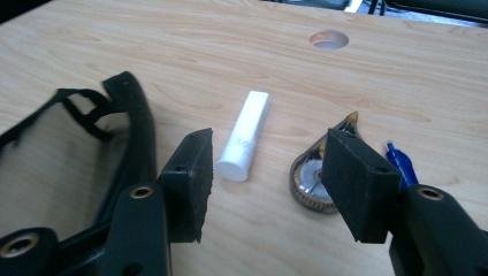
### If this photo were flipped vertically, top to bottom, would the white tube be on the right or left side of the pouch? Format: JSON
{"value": "right"}

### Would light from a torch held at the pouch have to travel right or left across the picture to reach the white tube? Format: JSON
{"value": "right"}

